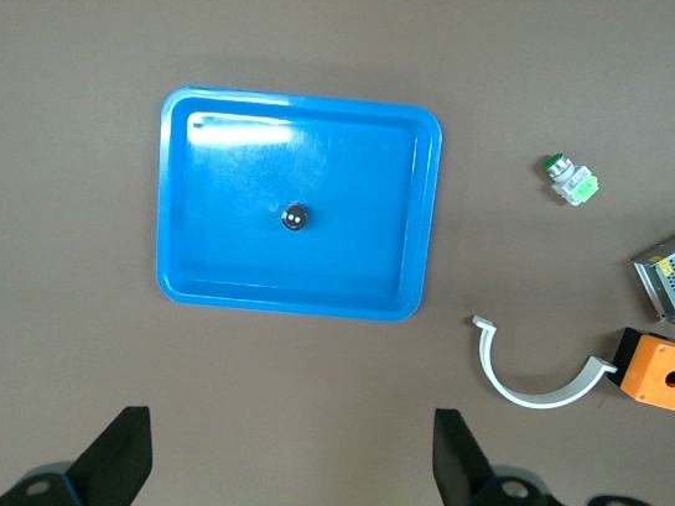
In this picture, how far from the camera is pixel (53, 313), in cm? Just the number. Answer: 62.5
What distance separates pixel (500, 222) from pixel (445, 140), in cm? Just the number. Answer: 12.7
So how far away from us is the blue tray @ (290, 260) in this picture, in cm? Just the number. Answer: 62.0
Has pixel (500, 222) got more than 100 centimetres of space between it and the camera? Yes or no? Answer: No
Give the depth of pixel (445, 140) relative to the camera. Answer in cm. Just the number. Answer: 59.8
What is the true 3D distance from the blue tray @ (290, 260) to pixel (633, 240), in cm? Just the number. Answer: 44.3
Is the separation between pixel (673, 128) and the camera under 80 centimetres? Yes or no? Answer: Yes
How far from the camera would you say pixel (253, 490) is, in cm? Just the number. Answer: 67.8
